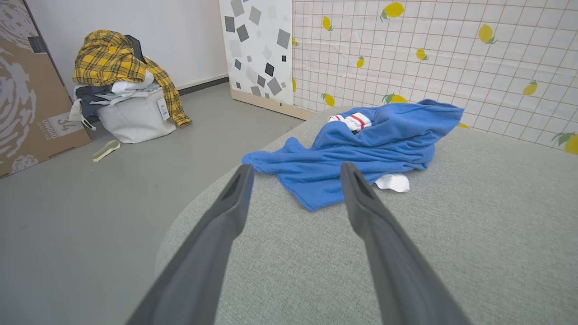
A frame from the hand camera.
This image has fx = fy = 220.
Looking at the yellow plaid cloth at x=113, y=59 and the white bag at x=136, y=119, the one further back is the white bag.
The camera sees the point at x=389, y=136 at a depth of 28 centimeters.
Between the white bag at x=136, y=119 and the yellow plaid cloth at x=113, y=59, the distance is 29 centimeters.
